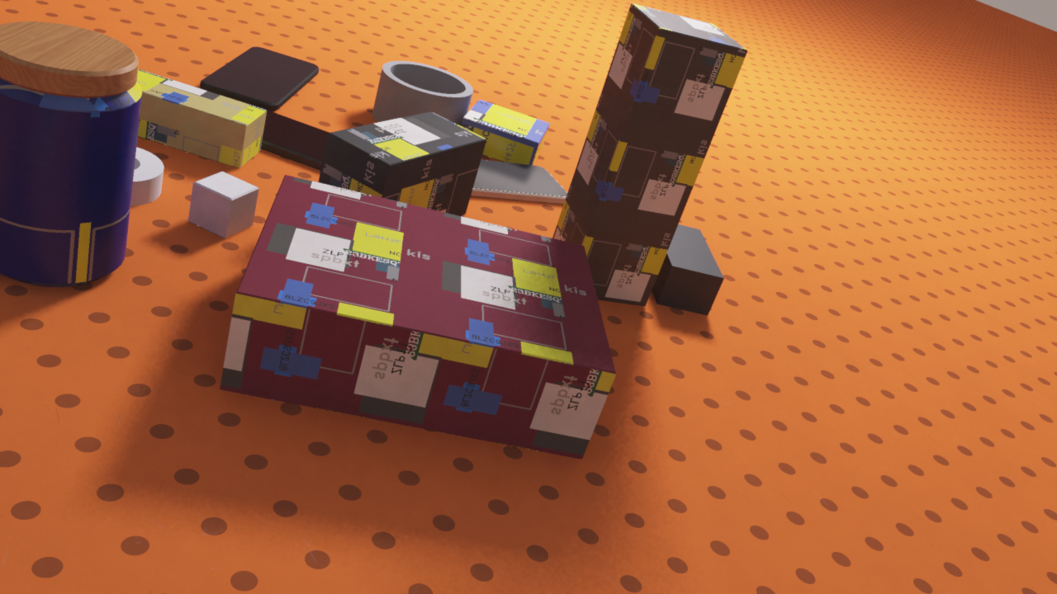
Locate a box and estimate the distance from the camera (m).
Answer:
[646, 147], 0.684 m

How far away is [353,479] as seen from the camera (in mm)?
491

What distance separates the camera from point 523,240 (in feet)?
2.12

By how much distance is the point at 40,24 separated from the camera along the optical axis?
0.54 meters

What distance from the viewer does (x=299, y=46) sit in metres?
1.07

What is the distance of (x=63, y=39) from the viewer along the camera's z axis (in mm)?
532

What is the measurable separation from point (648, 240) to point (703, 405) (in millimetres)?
140

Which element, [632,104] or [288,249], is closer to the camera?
[288,249]

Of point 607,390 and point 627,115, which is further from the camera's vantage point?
point 627,115

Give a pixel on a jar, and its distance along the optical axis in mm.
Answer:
[65,152], 514 mm

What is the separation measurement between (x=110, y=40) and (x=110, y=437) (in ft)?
0.77

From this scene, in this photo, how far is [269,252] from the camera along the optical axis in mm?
536

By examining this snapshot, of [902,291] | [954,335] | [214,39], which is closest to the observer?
[954,335]

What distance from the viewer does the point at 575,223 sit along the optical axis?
2.416ft

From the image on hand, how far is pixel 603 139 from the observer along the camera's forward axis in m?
0.71

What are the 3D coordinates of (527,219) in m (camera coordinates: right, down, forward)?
(-0.001, -0.067, 0.840)

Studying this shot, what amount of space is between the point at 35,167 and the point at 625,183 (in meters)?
0.38

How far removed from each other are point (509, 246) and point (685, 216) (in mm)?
371

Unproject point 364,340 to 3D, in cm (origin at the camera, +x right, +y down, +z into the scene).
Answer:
(-8.7, 2.3, 51.1)
